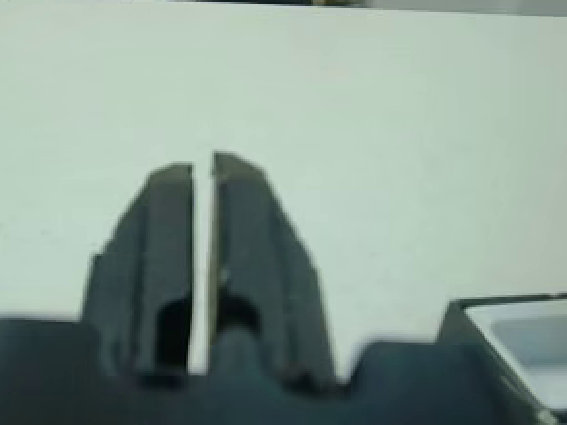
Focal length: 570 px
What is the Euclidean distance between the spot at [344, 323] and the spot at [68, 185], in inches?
Just about 5.8 inches.
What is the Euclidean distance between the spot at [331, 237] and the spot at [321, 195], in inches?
Just about 1.5 inches.
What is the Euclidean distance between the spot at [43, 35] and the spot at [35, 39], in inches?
Just about 0.6 inches.
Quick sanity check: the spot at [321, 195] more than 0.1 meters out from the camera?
Yes.
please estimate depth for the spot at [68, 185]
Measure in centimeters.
About 26.5 centimeters.
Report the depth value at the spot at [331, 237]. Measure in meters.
About 0.259 meters from the camera.
